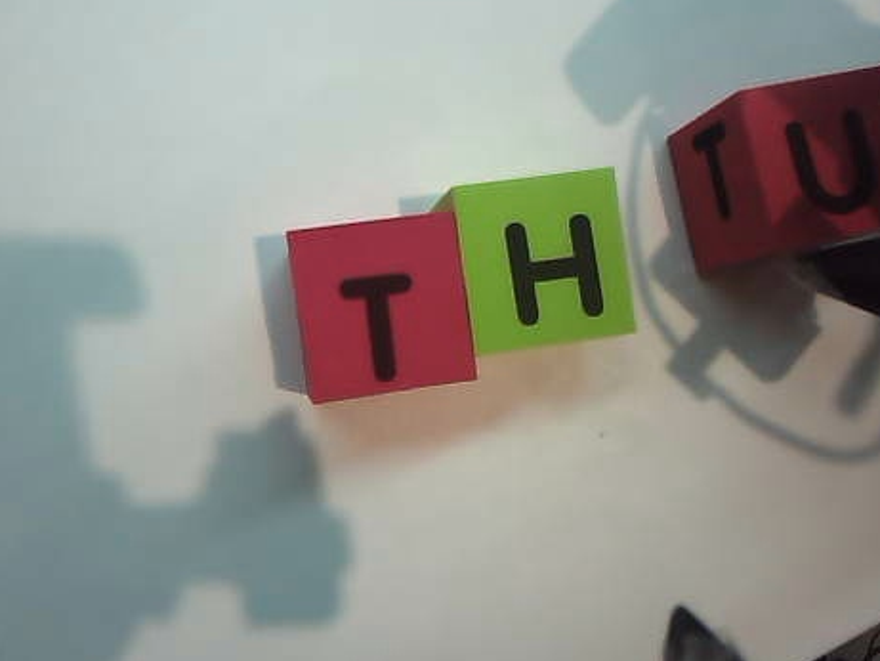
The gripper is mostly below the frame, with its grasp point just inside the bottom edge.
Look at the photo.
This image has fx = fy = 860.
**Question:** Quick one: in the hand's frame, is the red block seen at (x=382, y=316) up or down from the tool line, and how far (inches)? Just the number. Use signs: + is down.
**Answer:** 1.8

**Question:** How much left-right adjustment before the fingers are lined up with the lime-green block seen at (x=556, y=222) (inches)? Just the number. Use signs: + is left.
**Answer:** -2.1

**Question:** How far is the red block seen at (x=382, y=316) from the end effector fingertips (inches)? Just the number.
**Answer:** 6.1

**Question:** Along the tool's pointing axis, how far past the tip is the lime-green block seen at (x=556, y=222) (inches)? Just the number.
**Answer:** 6.8

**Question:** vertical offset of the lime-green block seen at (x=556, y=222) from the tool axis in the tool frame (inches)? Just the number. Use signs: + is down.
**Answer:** 1.1

